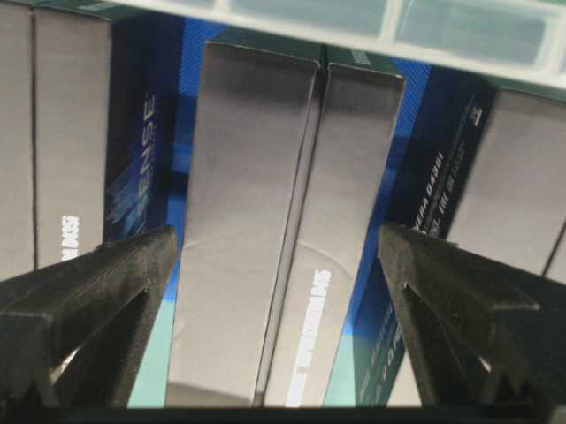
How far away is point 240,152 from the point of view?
0.16 metres

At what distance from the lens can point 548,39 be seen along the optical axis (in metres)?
0.10

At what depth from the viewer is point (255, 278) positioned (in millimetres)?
175

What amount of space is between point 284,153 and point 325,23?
0.197 ft

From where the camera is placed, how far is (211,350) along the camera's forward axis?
0.615ft

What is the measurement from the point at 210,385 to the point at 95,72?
10.6 centimetres

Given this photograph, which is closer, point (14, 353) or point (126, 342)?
point (14, 353)

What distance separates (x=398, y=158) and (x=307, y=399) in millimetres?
115

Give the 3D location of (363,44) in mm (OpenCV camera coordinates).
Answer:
(15, -31, 102)

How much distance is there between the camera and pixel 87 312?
10.8cm

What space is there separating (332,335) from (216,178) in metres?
0.06

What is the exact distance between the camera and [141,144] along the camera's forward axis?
20.5 centimetres

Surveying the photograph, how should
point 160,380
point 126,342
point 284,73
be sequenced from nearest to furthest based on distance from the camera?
point 126,342, point 284,73, point 160,380

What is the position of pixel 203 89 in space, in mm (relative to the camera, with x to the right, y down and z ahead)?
(-20, -35, 153)

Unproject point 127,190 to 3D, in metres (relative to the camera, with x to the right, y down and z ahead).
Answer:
(-0.052, -0.010, 0.196)

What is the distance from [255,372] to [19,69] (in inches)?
4.55

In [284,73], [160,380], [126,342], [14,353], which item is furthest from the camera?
[160,380]

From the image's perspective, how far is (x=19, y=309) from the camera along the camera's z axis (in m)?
0.09

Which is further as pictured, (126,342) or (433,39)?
(126,342)

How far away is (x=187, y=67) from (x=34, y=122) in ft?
0.31

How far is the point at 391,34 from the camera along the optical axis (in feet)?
0.33

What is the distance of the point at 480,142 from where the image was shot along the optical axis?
15.4cm

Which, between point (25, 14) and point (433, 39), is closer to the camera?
point (433, 39)
